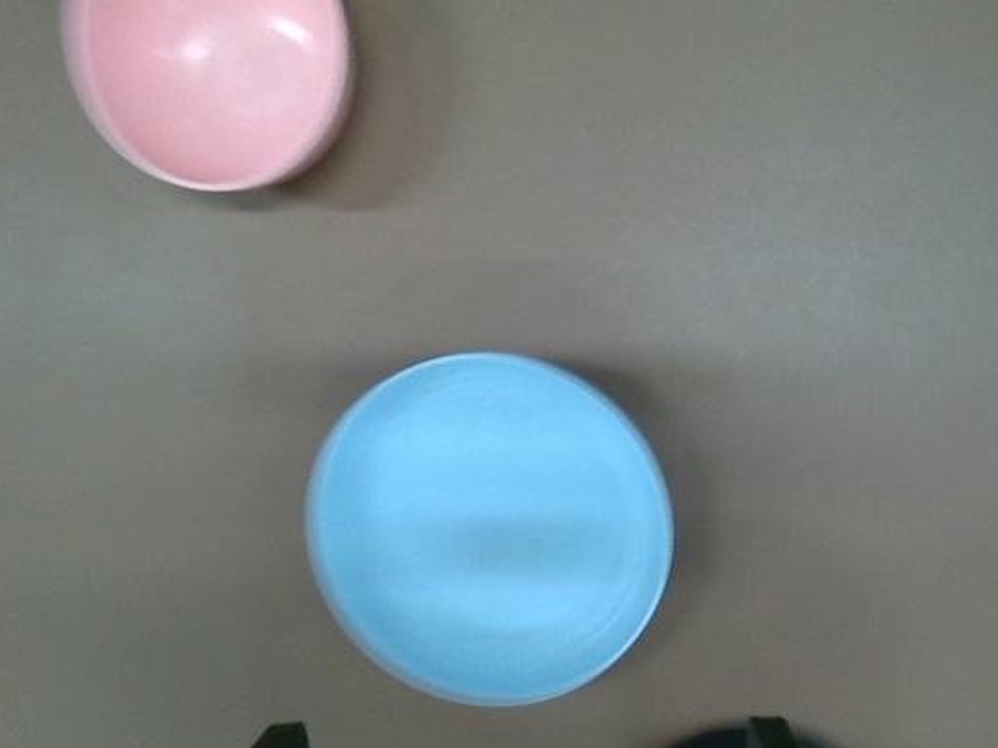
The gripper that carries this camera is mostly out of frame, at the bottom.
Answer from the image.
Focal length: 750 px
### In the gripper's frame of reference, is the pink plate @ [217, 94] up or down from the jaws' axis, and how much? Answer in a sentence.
The up/down move of the end effector in its own frame that lines it up with the pink plate @ [217, 94] is 231 mm up.

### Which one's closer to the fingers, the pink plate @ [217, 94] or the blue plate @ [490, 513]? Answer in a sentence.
Among the pink plate @ [217, 94] and the blue plate @ [490, 513], the end effector's fingertips are closer to the blue plate.

